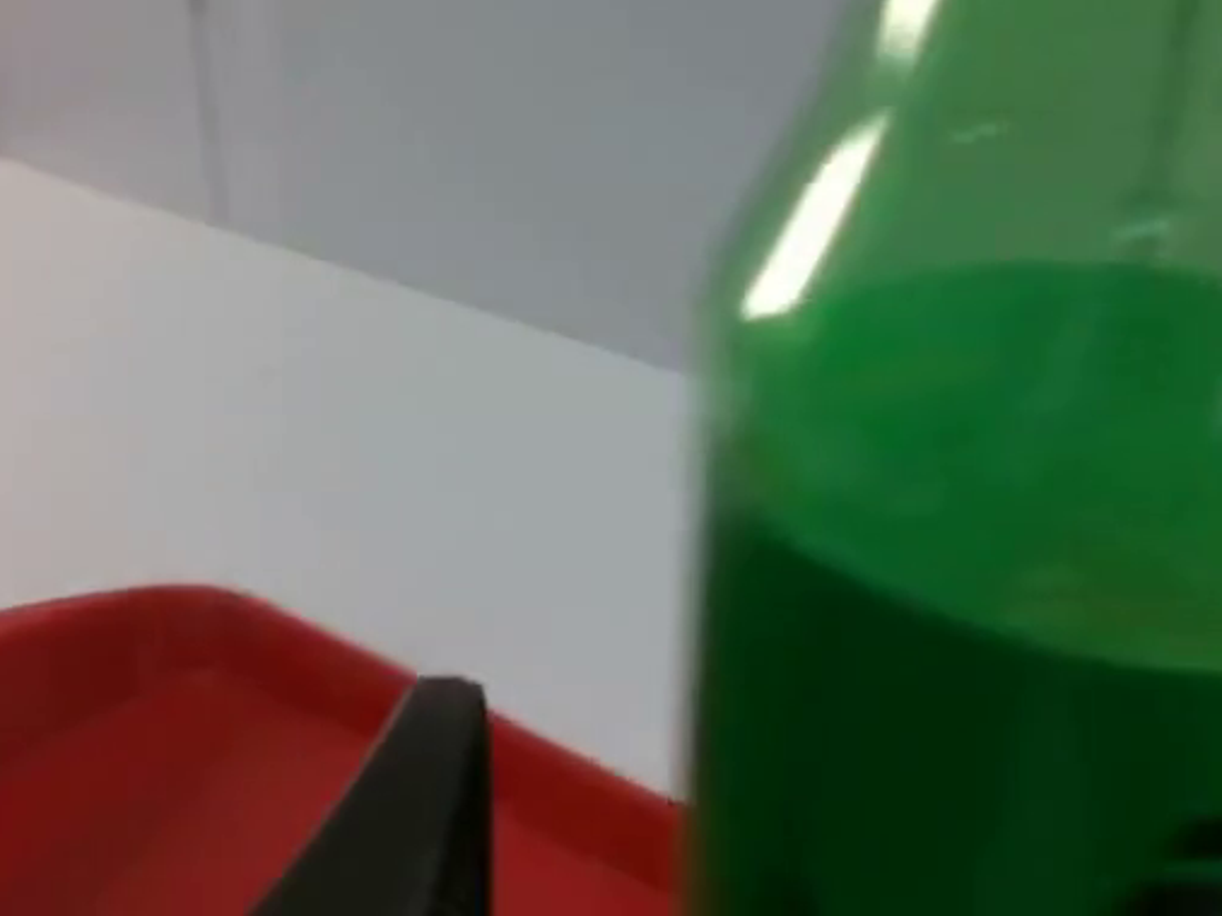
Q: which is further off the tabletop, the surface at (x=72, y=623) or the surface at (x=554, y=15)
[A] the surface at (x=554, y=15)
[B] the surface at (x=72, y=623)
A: A
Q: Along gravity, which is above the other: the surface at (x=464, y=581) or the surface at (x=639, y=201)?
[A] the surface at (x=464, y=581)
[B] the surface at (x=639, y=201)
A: B
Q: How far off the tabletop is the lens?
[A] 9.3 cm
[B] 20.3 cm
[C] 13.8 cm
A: B
